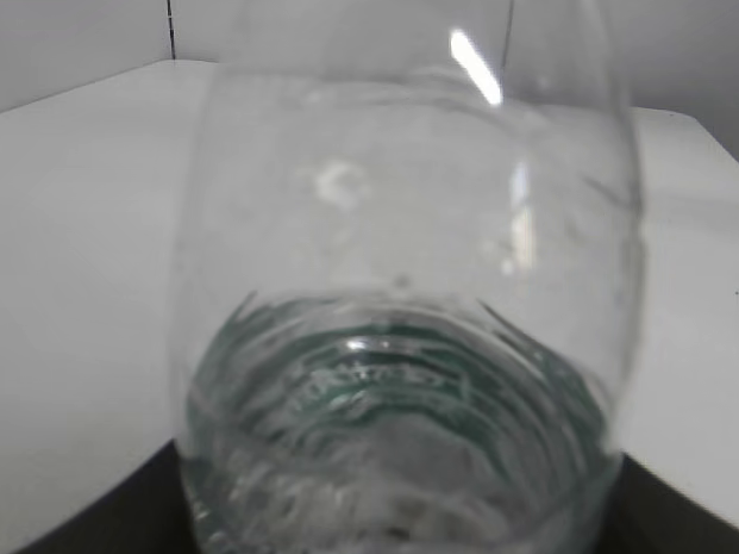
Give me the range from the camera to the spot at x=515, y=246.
36.3 centimeters

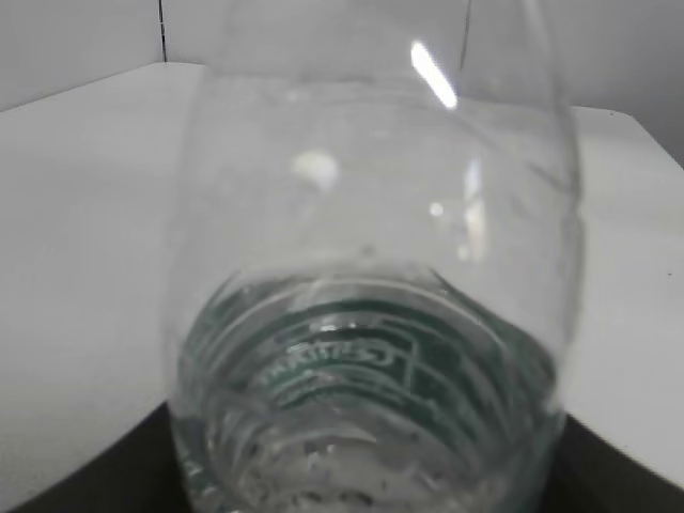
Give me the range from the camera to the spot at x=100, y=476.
7.4 centimeters

